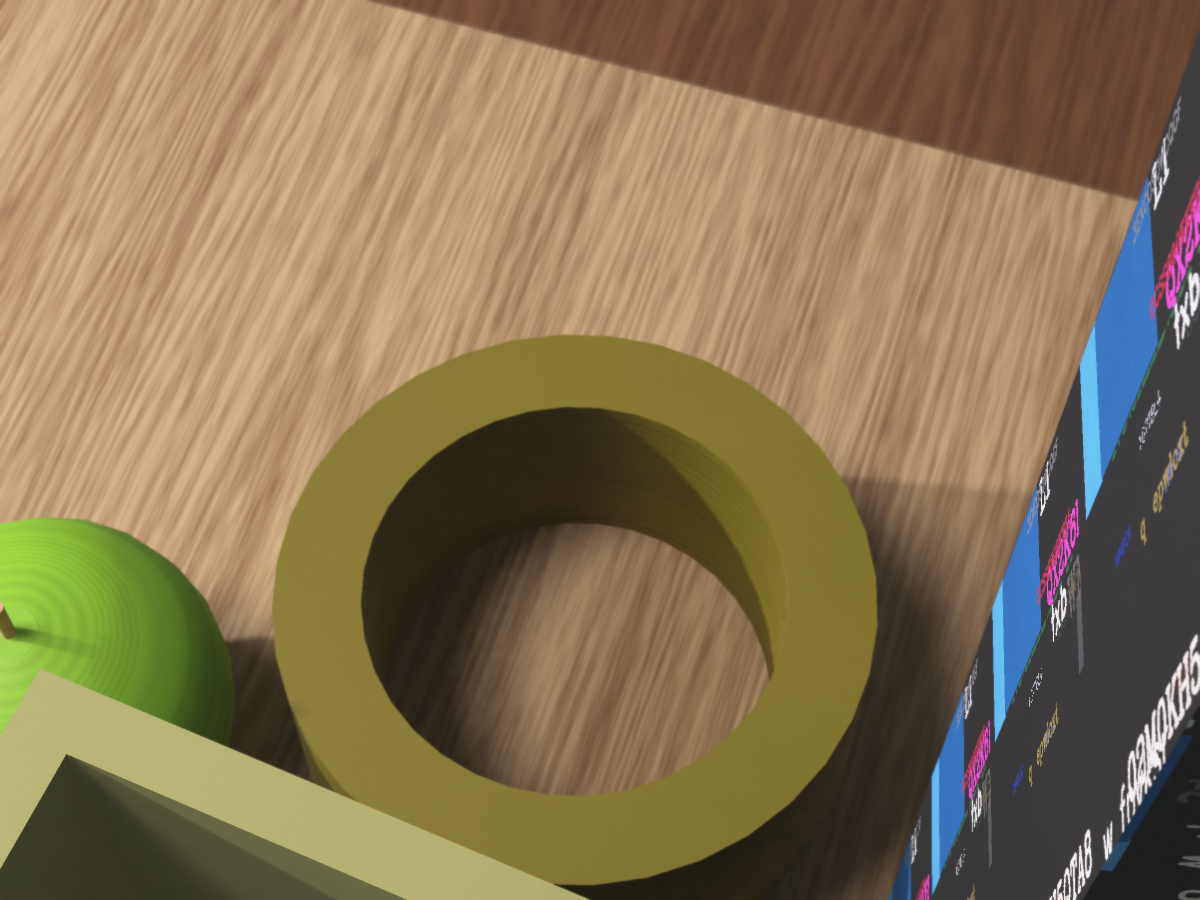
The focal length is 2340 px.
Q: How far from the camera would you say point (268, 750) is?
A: 45.3 centimeters
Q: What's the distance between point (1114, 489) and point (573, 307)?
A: 27.0 centimeters
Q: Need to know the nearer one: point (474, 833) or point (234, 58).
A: point (474, 833)
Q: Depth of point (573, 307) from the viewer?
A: 50.1 centimeters
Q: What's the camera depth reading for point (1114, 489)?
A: 24.0 centimeters
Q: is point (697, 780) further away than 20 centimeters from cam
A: yes
